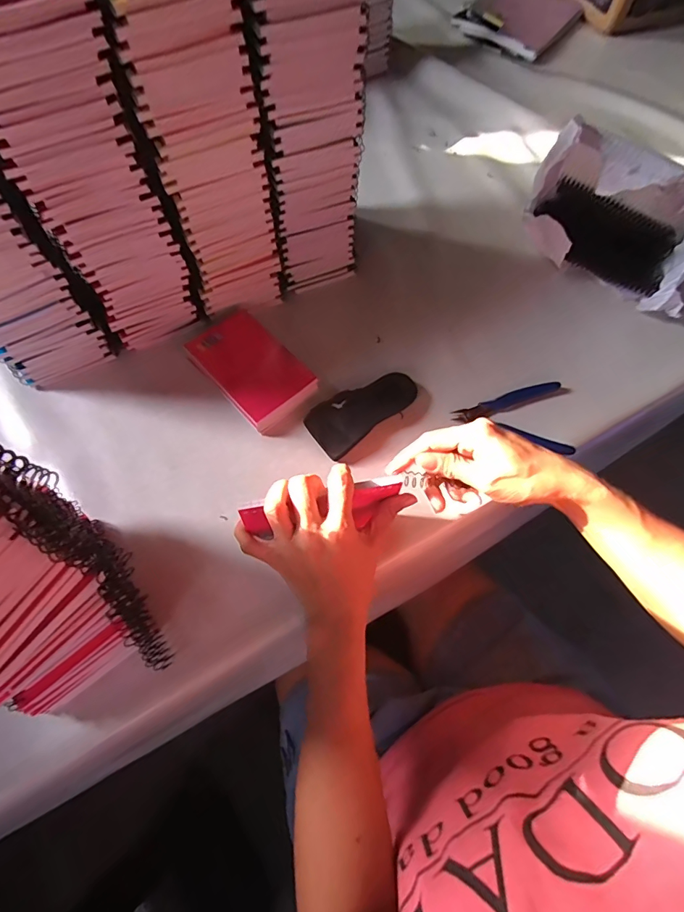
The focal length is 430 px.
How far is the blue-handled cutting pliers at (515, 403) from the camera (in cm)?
45.6
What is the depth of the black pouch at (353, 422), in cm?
45.3
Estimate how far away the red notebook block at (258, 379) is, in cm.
46.6
